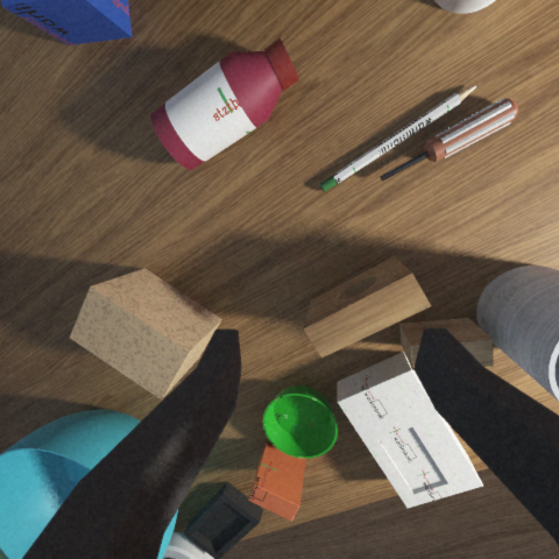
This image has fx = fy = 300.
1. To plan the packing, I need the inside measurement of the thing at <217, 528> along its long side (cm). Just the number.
8
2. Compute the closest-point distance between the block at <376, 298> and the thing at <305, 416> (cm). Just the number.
7
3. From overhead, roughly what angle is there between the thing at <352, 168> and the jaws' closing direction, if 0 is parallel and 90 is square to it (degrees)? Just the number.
32
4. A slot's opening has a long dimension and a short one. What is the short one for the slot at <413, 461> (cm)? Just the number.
3
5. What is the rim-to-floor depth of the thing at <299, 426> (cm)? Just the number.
2
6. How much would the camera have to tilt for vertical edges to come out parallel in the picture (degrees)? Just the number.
72
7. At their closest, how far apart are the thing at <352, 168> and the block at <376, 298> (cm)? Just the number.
8
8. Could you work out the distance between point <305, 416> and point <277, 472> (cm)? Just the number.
6
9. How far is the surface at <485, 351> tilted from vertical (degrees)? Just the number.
90
